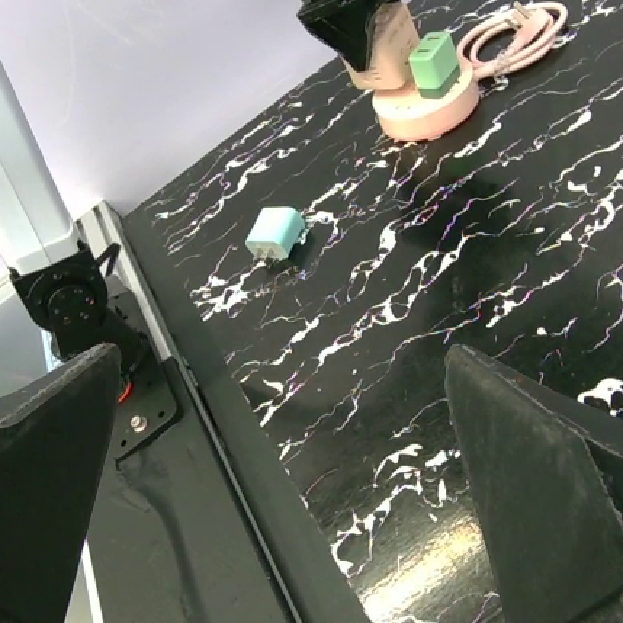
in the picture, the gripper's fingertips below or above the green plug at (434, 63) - below
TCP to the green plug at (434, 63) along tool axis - 393 millimetres
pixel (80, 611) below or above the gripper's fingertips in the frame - below
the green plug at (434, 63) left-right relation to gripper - right
